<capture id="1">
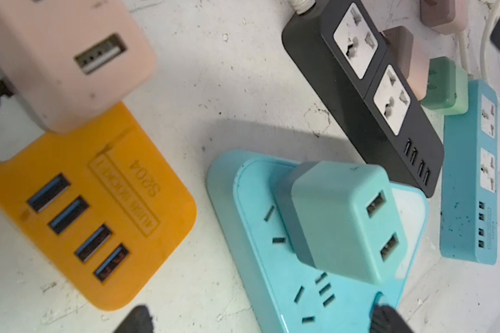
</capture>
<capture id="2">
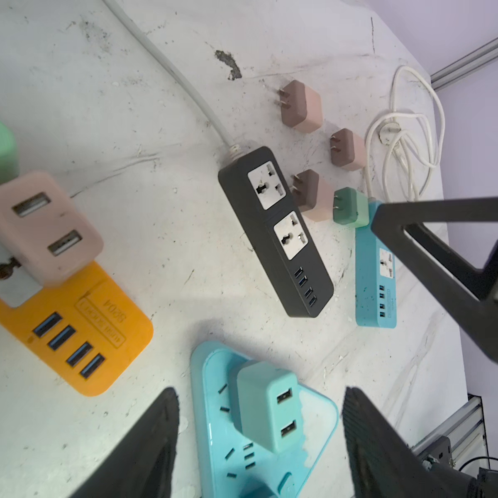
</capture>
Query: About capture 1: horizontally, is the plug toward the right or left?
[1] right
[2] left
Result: 1
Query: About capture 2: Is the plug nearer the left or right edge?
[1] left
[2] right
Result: 1
